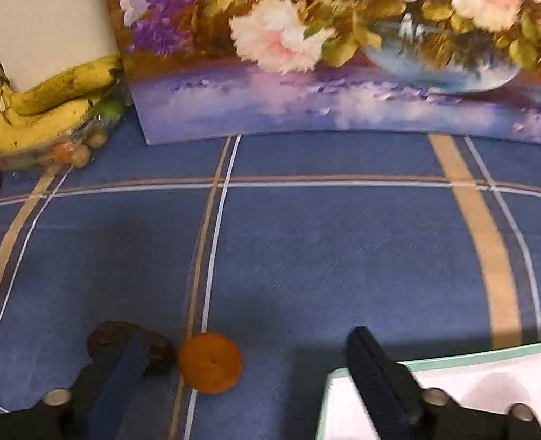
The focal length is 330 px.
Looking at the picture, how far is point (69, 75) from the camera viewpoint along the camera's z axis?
0.903 ft

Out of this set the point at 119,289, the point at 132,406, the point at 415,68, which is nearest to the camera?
the point at 132,406

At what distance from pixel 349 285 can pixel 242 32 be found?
21.8cm

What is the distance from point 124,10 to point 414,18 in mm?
252

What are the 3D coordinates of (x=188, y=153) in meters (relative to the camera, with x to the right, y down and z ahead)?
(-0.078, -0.064, 0.305)

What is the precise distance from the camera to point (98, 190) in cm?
28.9

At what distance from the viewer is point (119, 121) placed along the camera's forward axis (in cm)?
35.1

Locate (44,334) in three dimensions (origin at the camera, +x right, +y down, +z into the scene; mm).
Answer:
(-172, 86, 199)

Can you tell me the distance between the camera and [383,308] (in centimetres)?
18.9

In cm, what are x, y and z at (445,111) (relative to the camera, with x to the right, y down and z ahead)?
(17.0, -10.6, 27.5)

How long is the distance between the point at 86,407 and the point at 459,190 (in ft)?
0.916

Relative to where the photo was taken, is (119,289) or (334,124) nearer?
(119,289)

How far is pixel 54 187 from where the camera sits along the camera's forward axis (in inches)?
12.07

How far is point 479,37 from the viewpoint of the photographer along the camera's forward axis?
0.729ft

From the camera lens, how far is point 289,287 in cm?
20.6

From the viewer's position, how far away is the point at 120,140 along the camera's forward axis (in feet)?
1.120

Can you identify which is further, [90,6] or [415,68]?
[90,6]

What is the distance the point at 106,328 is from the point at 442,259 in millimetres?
222

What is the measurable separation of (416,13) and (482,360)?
263 mm

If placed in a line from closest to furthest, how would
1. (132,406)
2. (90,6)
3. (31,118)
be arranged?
(132,406) < (90,6) < (31,118)

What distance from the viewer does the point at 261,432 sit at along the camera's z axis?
0.506 feet

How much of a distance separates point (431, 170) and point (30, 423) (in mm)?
299

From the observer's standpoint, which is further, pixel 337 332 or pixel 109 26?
pixel 109 26
